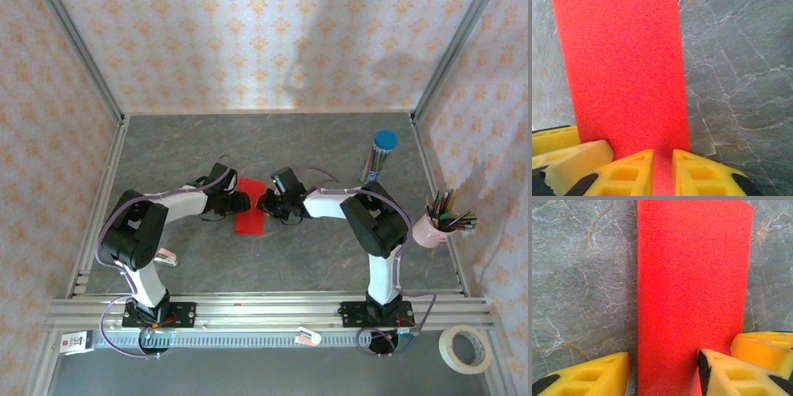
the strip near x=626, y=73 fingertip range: 55mm
